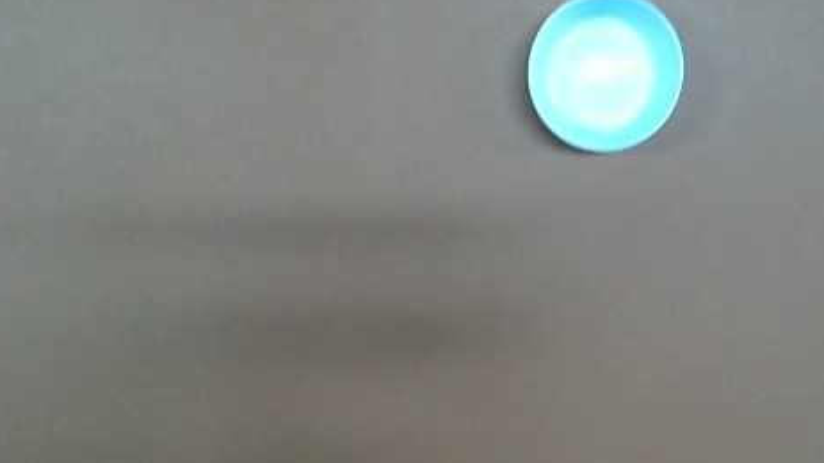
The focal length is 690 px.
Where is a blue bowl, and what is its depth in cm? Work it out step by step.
Position in the image: (607, 57)
Endpoints: (529, 71), (684, 71)
Apparent size = 684 - 529 = 155 px
Actual size ≈ 12.3 cm
Distance from the camera = focal length · actual size / apparent size = 690 · 12.3 / 155 = 54.8 cm
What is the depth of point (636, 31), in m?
0.555
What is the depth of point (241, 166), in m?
0.596
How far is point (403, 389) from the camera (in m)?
0.628
